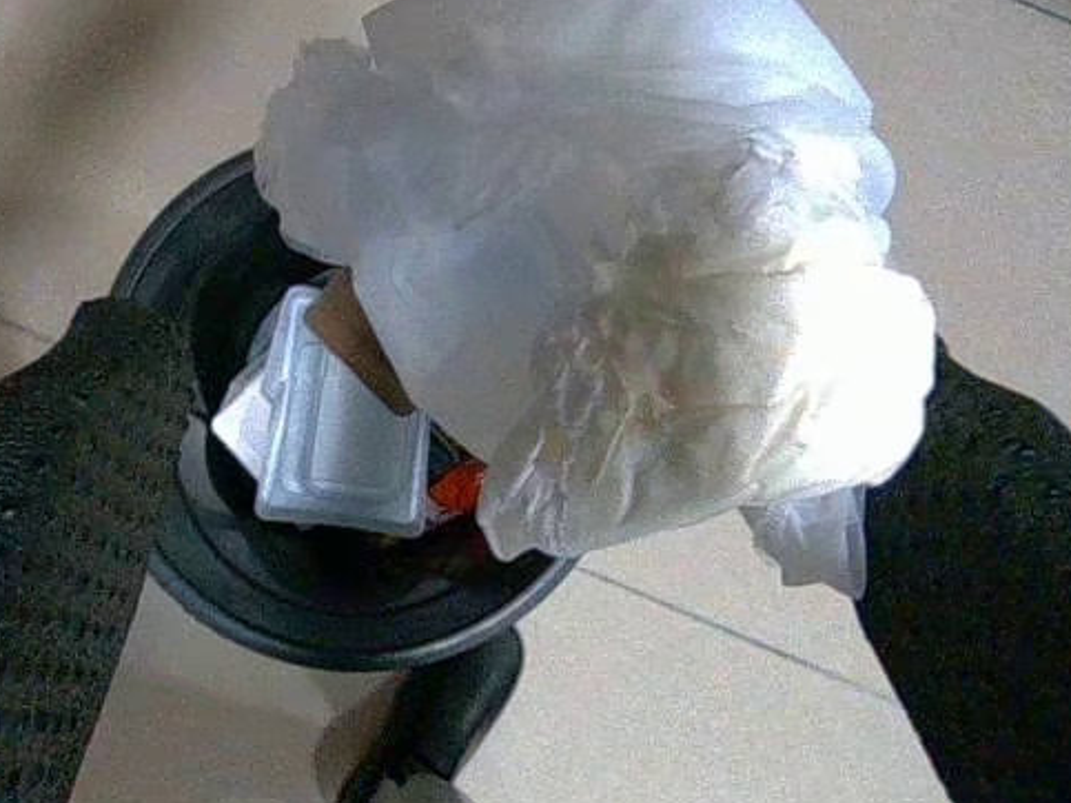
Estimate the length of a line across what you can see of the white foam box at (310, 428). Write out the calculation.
True span ≈ 15.0 cm
Opposite edges: (249, 354), (399, 537)
Apparent span = √((399 - 249)² + (537 - 354)²) = 237 px
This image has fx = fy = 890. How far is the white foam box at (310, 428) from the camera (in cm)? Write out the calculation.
Distance from the camera = focal length × true span / apparent span = 890 × 15.0 / 237 = 56.3 cm
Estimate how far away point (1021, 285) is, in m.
0.653
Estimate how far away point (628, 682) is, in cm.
61.4
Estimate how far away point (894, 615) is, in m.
0.078
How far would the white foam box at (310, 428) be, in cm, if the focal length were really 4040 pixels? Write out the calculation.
Distance from the camera = focal length × true span / apparent span = 4040 × 15.0 / 237 = 255.7 cm
